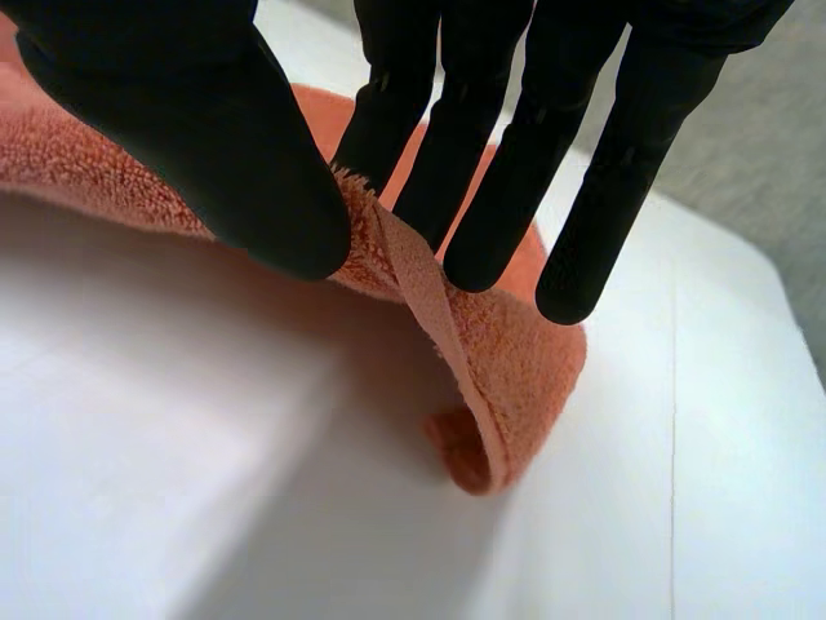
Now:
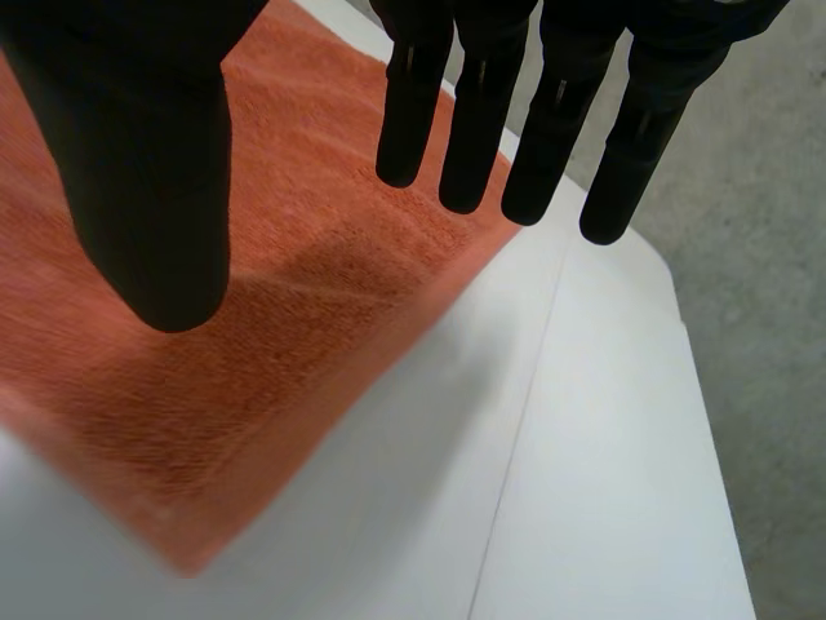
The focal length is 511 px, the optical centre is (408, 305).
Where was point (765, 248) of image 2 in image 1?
out of view
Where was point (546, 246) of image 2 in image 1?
[657, 281]
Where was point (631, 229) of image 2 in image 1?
[729, 233]
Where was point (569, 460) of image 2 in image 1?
[718, 481]
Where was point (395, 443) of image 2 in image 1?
[590, 488]
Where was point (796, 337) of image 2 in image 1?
out of view
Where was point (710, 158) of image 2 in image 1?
[803, 156]
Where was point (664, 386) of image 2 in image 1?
[788, 398]
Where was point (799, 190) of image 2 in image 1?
out of view
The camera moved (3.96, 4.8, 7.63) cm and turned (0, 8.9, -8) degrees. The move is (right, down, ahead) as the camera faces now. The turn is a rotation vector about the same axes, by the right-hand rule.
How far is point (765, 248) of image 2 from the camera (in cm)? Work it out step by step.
Match in image 1: out of view, so can't triangulate
Depth by eye ≈ 53.0 cm
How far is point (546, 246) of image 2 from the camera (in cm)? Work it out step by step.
Match in image 1: (657, 281)
Lens distortion: small
With the camera's turn undone = (657, 281) rotated by (0, -8.9, 8) degrees = (566, 310)
Parallax in y = 310 − 246 = 64 px
Pixels from centre = 310 − 305 = 5 px
Depth = (focal length × move down − pixels from centre × move ahead) / parallax = (511 × 4.8 − 5 × 7.63) / 64 = (2452.8 − 38.15) / 64 = 2414.65 / 64 = 37.7 cm
